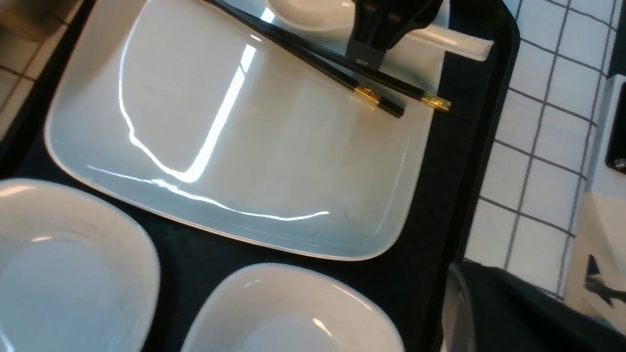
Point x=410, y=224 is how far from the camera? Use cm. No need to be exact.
31 centimeters.
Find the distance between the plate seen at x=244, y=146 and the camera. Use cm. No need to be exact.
30 centimeters.
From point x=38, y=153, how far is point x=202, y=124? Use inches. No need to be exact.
4 inches.
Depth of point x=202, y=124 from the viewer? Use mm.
304 millimeters.
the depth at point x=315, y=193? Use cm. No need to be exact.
30 centimeters.
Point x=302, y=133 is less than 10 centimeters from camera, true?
Nope.
